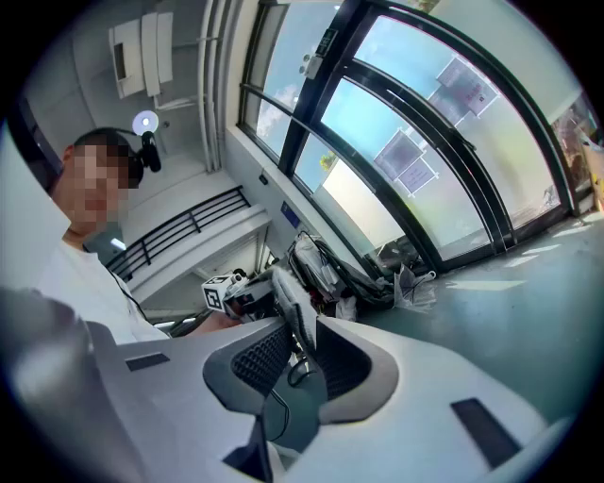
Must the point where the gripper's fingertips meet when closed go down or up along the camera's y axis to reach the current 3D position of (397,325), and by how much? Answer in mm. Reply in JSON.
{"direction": "down", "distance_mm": 801}

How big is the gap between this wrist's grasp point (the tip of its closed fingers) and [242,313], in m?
0.259

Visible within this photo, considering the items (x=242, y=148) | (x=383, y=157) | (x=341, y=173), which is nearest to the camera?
(x=383, y=157)

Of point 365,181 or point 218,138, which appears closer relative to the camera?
point 365,181

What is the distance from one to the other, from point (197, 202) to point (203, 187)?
1.685ft

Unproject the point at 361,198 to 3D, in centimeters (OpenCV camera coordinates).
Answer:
(75.8, -59.0, 168.0)

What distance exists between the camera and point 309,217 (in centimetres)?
219.2

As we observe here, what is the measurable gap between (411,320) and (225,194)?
13.832 ft

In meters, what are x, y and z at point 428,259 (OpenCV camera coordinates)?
(1.456, 0.172, 1.312)

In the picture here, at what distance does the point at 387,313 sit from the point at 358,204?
56.88 inches

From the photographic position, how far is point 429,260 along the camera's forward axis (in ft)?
4.292

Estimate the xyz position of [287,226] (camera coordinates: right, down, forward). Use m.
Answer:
(-0.292, -0.352, 2.743)

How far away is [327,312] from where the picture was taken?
2.045m

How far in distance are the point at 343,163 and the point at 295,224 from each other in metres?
1.279

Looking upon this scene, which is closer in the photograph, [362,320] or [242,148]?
[362,320]

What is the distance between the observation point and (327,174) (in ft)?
6.111

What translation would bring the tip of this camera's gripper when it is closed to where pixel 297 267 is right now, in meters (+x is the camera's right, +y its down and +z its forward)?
(-0.066, 0.308, 2.139)

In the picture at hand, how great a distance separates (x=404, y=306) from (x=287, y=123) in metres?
2.949

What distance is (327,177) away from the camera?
1876 mm

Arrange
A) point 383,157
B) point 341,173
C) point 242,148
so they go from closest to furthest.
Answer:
point 383,157 → point 341,173 → point 242,148

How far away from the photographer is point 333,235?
2208mm

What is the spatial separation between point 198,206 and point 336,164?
3.162m

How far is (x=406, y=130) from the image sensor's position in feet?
2.986

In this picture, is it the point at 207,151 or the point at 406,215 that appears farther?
the point at 207,151

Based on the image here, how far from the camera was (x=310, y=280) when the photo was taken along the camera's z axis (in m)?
2.142

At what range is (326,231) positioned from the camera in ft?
7.183

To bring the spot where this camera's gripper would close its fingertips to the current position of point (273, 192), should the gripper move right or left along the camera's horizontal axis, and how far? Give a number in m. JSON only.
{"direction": "left", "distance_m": 0.528}
